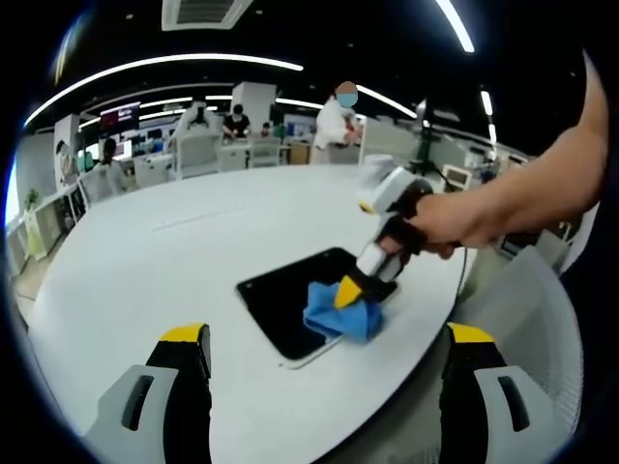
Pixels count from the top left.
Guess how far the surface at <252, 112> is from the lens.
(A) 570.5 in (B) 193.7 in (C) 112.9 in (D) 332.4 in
B
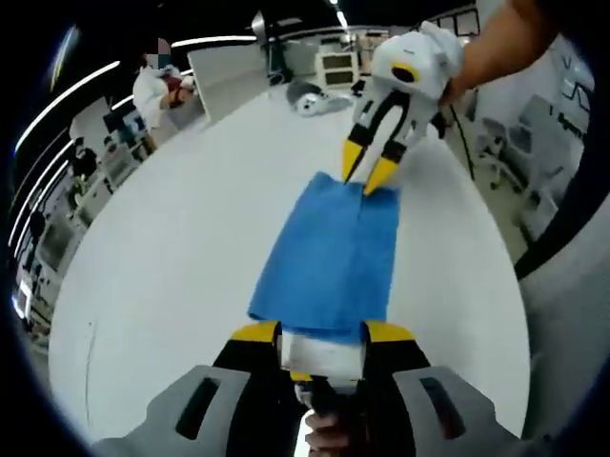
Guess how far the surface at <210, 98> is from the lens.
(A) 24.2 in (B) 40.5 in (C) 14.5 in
A
